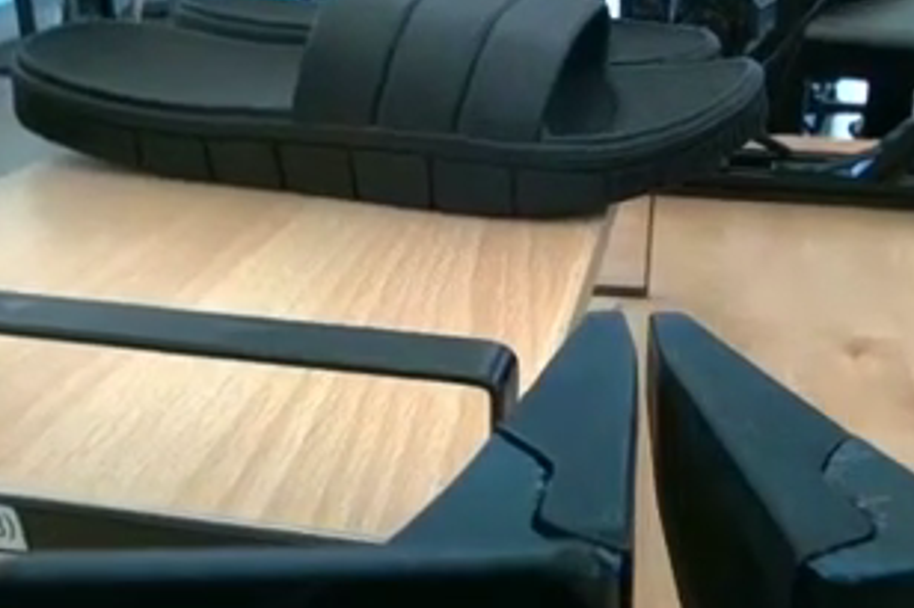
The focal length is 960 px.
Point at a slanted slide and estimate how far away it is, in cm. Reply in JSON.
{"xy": [452, 105], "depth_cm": 26.3}
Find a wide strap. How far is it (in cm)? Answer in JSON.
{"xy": [452, 45], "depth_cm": 26.9}
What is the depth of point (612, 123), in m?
0.287
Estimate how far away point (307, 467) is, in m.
0.161
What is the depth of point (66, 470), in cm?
16.0
